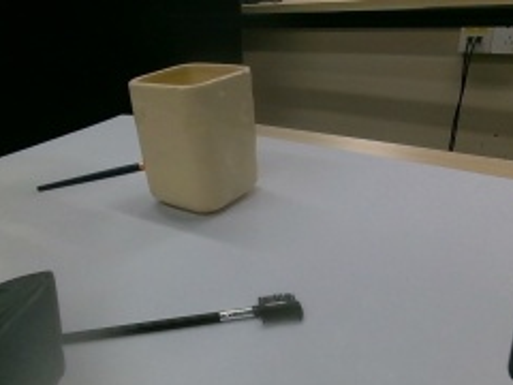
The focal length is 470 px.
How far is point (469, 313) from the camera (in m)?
0.27
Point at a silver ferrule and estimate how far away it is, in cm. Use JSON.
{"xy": [236, 315], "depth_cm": 28.4}
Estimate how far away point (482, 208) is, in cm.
36.9
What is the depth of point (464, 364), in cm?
23.4
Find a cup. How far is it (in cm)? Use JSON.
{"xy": [191, 99], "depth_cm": 34.7}
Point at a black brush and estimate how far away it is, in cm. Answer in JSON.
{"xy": [276, 309], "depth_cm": 28.2}
